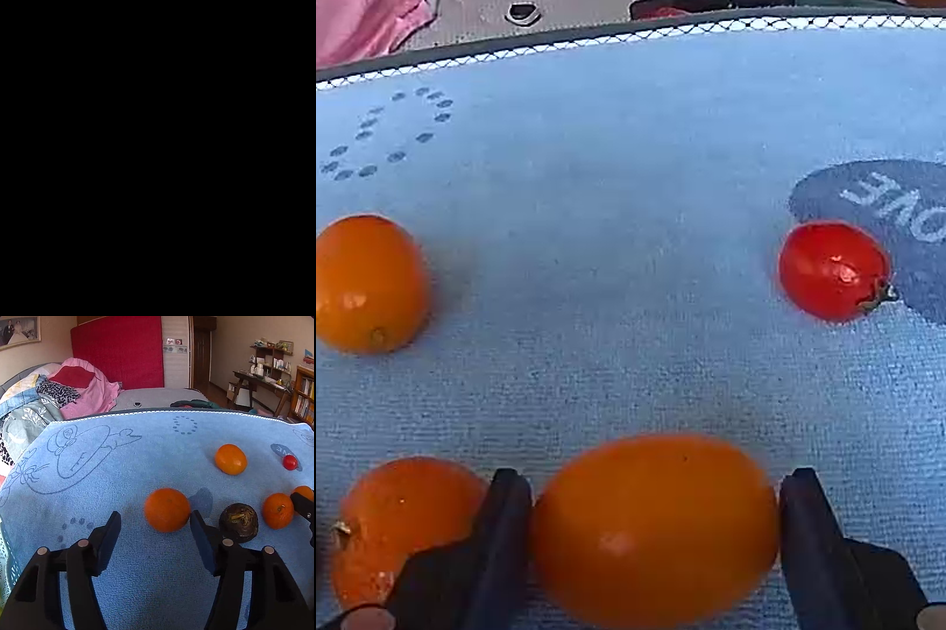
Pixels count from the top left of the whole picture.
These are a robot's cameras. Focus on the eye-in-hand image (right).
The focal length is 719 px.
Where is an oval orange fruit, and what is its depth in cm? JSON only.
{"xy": [655, 532], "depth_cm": 10.5}
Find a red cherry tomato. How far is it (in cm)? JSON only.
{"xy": [834, 270], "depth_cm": 16.6}
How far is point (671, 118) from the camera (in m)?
0.26
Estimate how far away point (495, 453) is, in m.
0.16
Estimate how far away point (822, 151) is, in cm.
23.6
